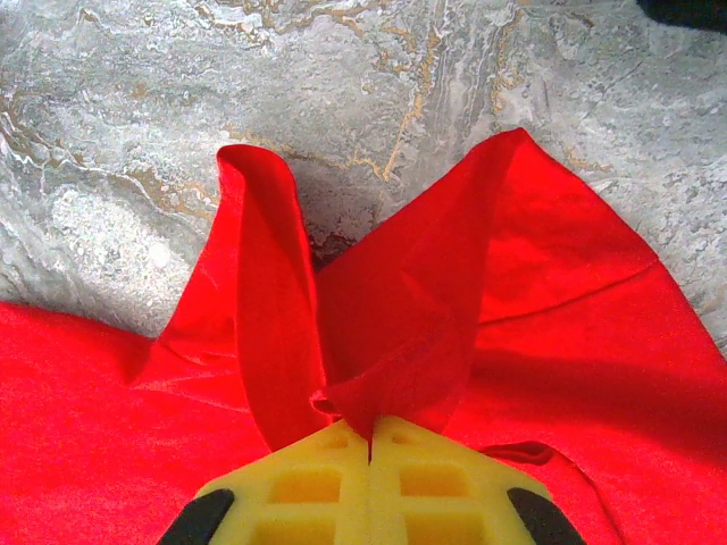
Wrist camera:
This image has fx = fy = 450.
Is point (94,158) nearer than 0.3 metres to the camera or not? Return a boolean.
true
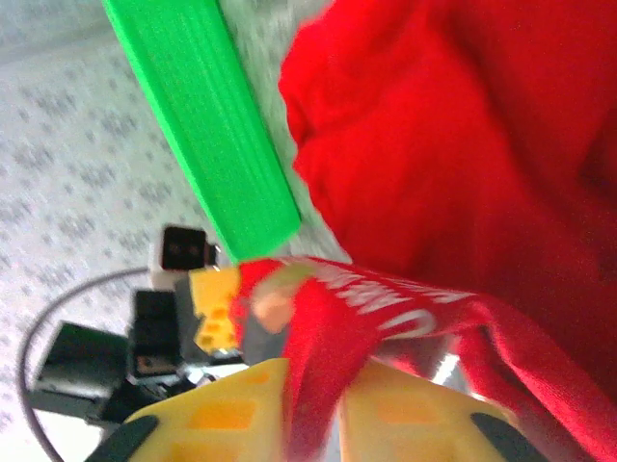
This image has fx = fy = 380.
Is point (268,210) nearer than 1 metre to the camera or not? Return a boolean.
true
